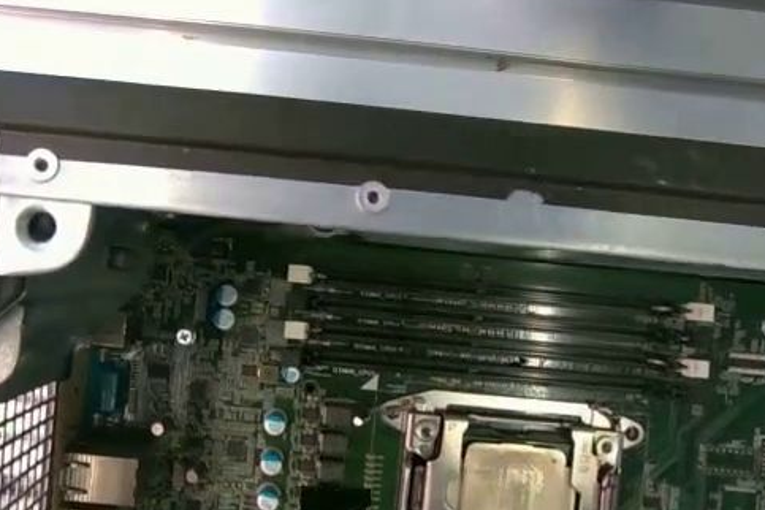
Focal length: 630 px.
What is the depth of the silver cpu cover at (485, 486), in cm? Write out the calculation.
True span ≈ 8.1 cm
Endpoints: (401, 479), (614, 498)
Apparent span = √((614 − 401)² + (498 − 479)²) = 214 px
Depth = focal length × true span ÷ apparent span = 630 × 8.1 ÷ 214 = 23.8 cm
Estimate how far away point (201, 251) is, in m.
0.243
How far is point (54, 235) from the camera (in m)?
0.096
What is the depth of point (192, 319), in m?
0.242
